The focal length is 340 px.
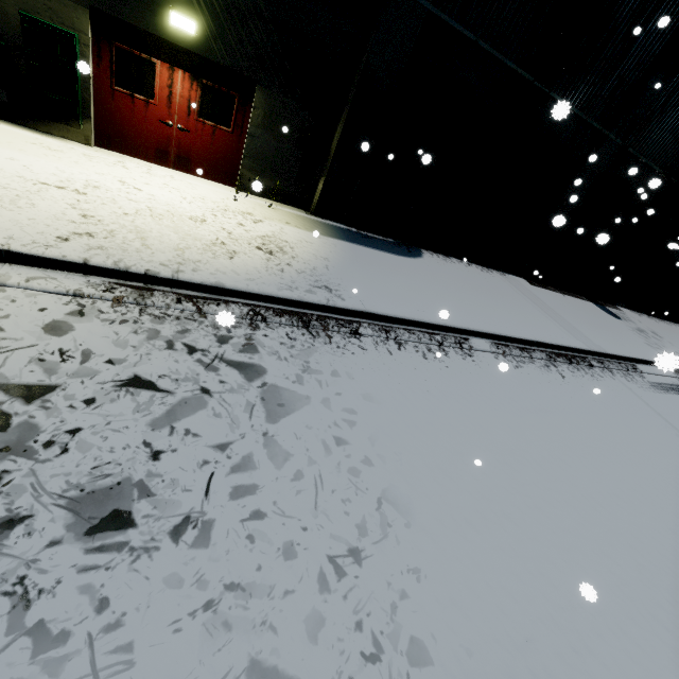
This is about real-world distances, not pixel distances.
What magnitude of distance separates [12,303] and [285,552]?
13.0ft

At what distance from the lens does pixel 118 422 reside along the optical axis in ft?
10.5

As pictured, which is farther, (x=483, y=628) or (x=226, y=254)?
(x=226, y=254)

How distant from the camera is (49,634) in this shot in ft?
6.71

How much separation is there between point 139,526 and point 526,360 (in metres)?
8.06

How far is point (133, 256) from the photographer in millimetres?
4773

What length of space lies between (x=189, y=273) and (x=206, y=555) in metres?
3.69

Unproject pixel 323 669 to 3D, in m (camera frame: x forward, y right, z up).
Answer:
(2.38, -0.12, -2.32)

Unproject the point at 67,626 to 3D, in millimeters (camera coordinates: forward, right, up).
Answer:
(2100, -1683, -1775)

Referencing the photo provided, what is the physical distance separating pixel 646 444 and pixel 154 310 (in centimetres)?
947

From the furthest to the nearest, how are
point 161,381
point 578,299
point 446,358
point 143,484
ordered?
point 578,299 → point 446,358 → point 161,381 → point 143,484

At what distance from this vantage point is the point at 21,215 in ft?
15.0

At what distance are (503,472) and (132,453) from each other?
4486 millimetres

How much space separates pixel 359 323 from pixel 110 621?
4.88 metres

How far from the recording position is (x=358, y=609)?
2754 millimetres

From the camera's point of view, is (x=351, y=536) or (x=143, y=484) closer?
(x=143, y=484)

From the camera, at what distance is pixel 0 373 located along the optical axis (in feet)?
10.2

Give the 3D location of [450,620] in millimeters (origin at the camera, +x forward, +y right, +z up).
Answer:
(2951, 964, -2439)

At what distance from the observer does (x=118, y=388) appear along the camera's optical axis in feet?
11.3

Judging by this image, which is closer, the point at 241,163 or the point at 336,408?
the point at 336,408

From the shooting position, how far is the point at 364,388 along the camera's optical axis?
194 inches

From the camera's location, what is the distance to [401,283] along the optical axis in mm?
7949

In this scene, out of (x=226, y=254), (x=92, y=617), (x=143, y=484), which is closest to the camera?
(x=92, y=617)
